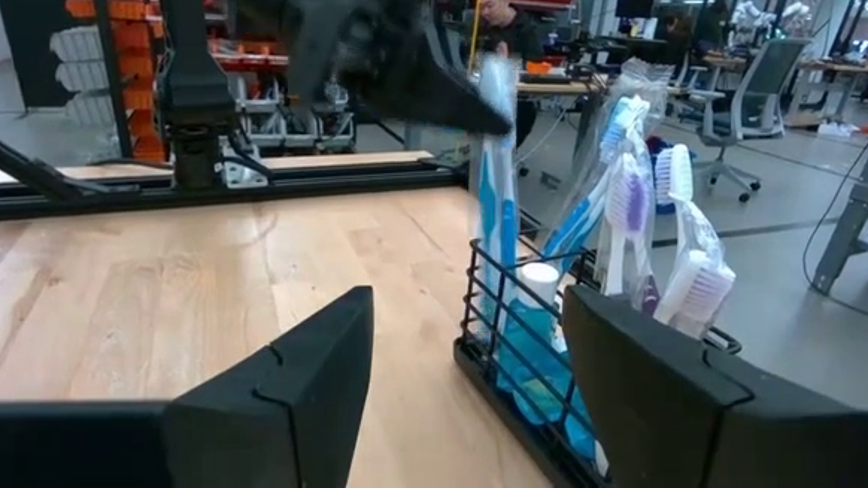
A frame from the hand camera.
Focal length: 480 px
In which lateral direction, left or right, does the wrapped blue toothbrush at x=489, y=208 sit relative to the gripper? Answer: right
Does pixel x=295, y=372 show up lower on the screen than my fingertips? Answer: yes
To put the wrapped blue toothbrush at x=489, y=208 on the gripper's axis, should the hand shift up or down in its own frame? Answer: down
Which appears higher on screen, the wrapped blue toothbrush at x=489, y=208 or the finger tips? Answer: the wrapped blue toothbrush at x=489, y=208
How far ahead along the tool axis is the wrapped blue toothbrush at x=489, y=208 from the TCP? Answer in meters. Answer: 0.204
